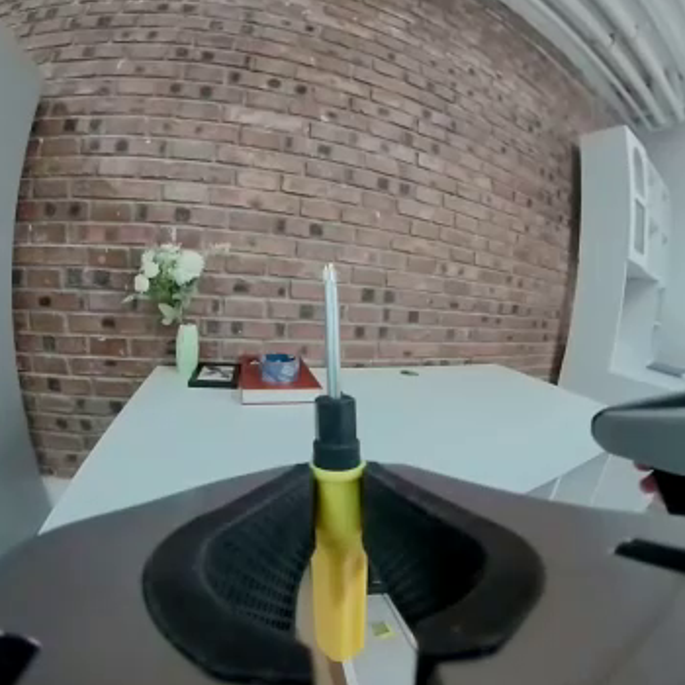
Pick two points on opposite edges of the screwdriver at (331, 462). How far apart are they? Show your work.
Physical size ≈ 1.7 cm
Opposite edges: (312, 462), (361, 462)
Size in pixels = 361 − 312 = 49 px
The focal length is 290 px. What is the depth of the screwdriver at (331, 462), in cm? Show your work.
Distance from the camera = focal length × physical size ÷ size in pixels = 290 × 1.7 ÷ 49 = 10.1 cm
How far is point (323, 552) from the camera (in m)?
0.098
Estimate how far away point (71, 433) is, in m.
0.635
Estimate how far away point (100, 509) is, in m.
0.236
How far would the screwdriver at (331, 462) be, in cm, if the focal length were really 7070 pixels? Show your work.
Distance from the camera = focal length × physical size ÷ size in pixels = 7070 × 1.7 ÷ 49 = 245.3 cm
